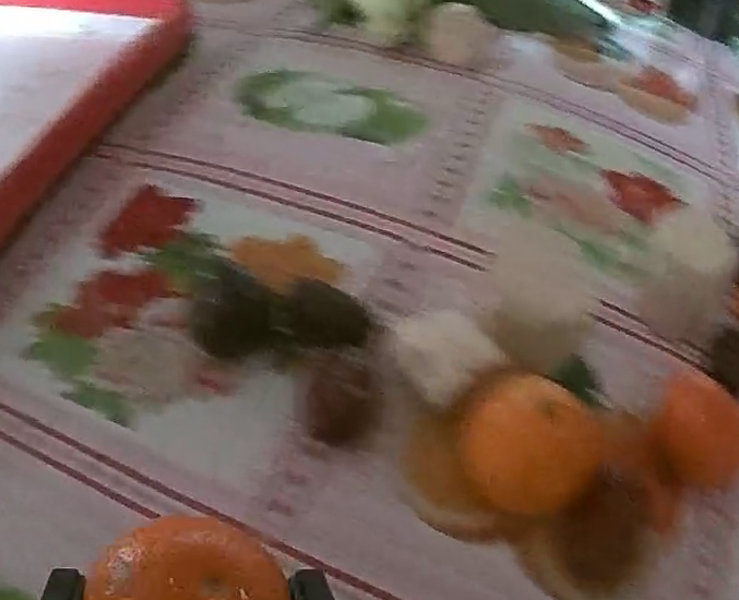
From the camera's viewpoint, the closer of the spot at (410, 432) and the spot at (516, 482) is the spot at (516, 482).
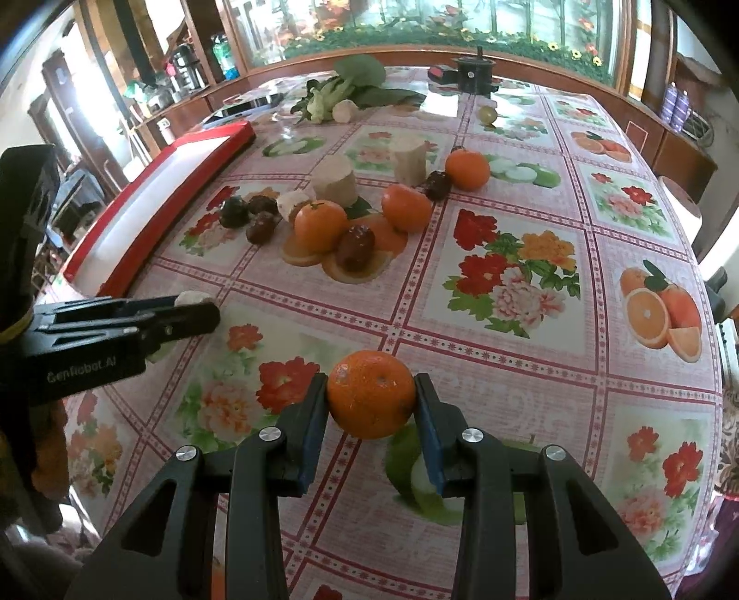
From the camera's viewpoint, the closer of the spot at (348, 460) and the spot at (205, 407) is the spot at (348, 460).
